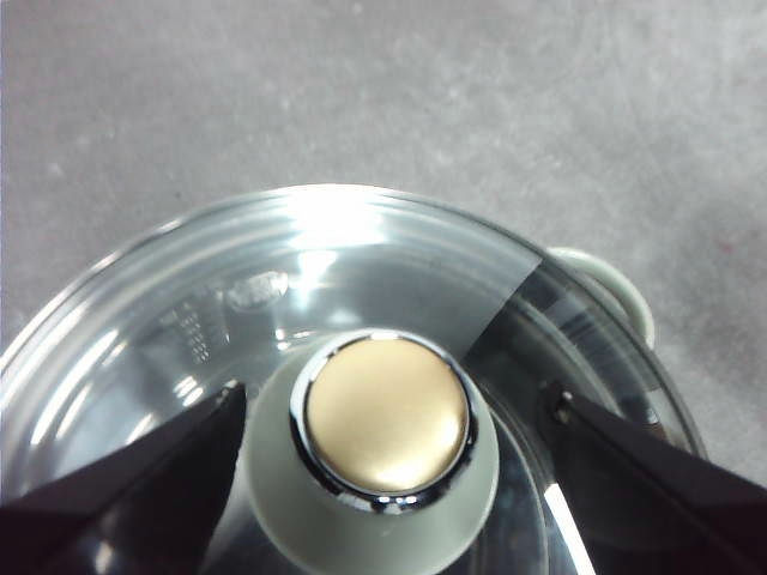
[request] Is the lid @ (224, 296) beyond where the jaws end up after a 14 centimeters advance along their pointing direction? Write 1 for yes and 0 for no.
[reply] 0
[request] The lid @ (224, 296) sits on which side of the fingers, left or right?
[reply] left
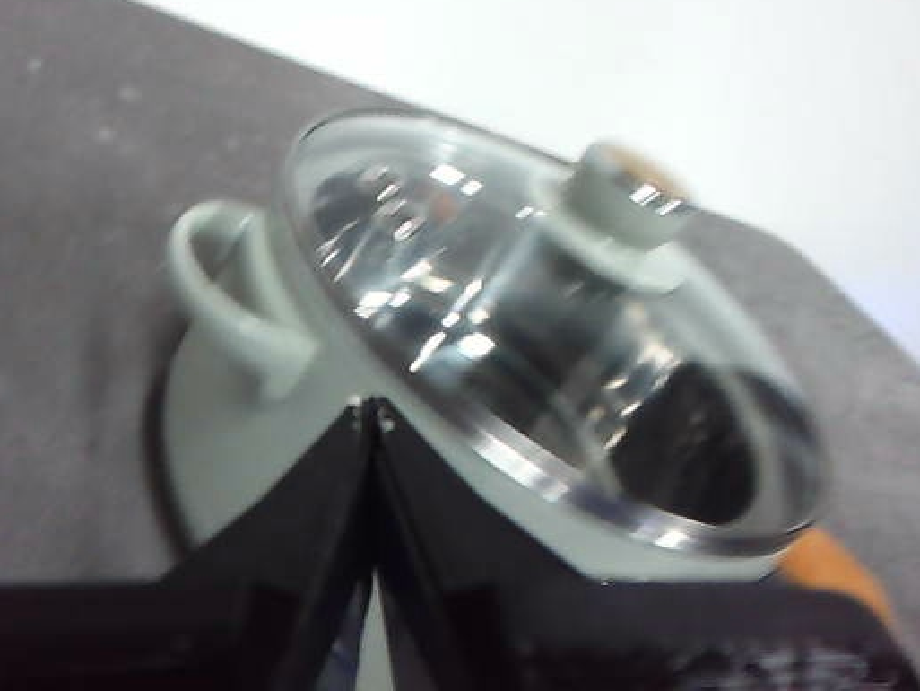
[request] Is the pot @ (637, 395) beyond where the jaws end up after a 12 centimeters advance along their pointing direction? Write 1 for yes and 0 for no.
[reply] 1
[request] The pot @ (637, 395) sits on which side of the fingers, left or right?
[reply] right
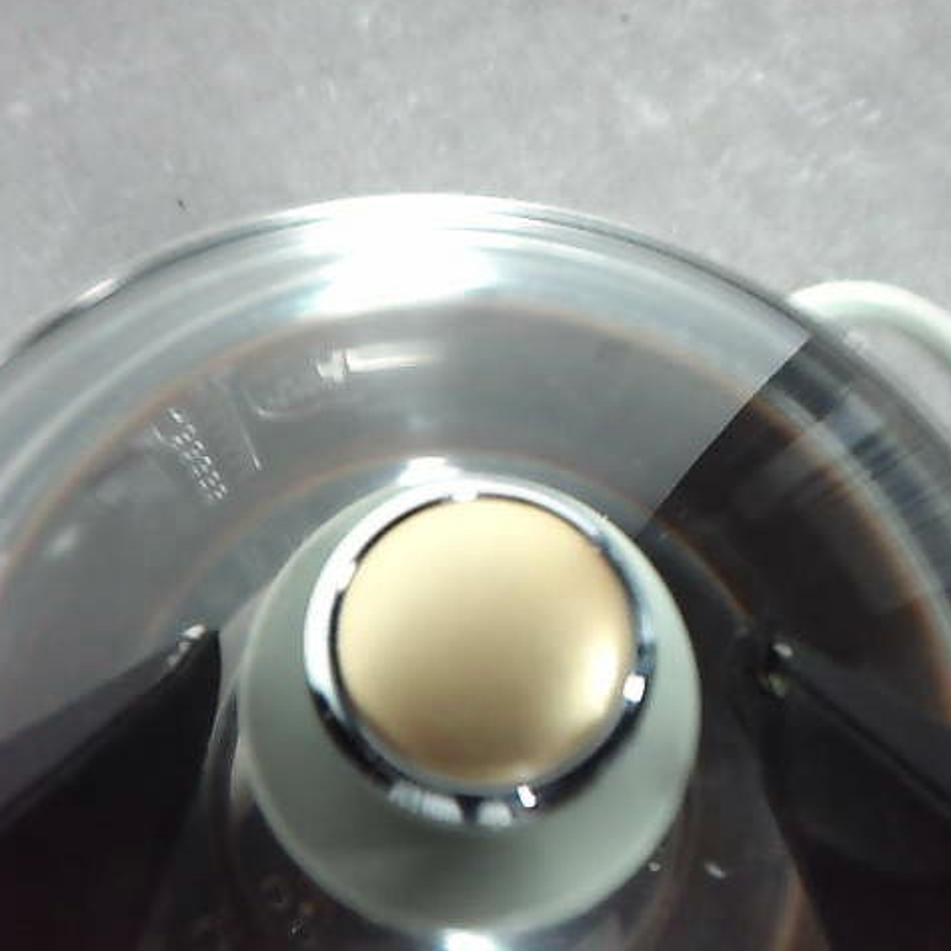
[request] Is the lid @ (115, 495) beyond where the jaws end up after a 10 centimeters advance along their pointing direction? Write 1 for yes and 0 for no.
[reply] 0
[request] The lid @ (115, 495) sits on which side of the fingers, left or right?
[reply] left
